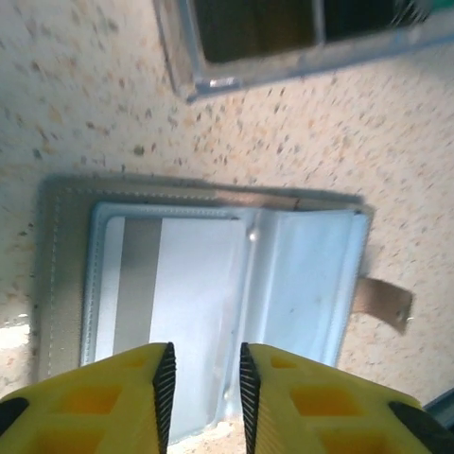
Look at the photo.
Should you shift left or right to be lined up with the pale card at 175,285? Left.
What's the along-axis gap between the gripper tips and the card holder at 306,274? 69 mm.
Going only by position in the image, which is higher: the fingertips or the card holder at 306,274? The card holder at 306,274.
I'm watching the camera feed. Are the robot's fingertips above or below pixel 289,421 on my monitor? Above.
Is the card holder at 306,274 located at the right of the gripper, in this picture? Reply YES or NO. YES.
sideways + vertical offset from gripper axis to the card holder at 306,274 Right 44 mm, down 20 mm.
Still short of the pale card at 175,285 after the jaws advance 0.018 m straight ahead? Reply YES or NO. YES.
